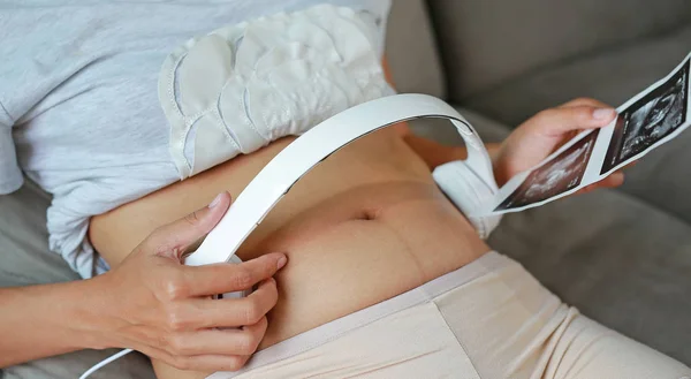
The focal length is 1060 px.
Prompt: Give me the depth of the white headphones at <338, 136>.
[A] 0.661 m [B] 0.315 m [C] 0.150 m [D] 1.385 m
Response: [A] 0.661 m

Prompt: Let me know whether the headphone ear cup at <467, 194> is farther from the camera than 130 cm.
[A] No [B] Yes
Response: [A] No

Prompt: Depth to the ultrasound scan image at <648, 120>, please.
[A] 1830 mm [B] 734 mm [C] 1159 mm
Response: [B] 734 mm

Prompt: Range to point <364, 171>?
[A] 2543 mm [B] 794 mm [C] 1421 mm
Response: [B] 794 mm

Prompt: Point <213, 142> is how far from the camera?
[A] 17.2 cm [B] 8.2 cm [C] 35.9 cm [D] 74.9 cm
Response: [D] 74.9 cm

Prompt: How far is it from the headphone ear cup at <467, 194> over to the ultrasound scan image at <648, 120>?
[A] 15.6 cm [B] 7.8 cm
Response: [A] 15.6 cm

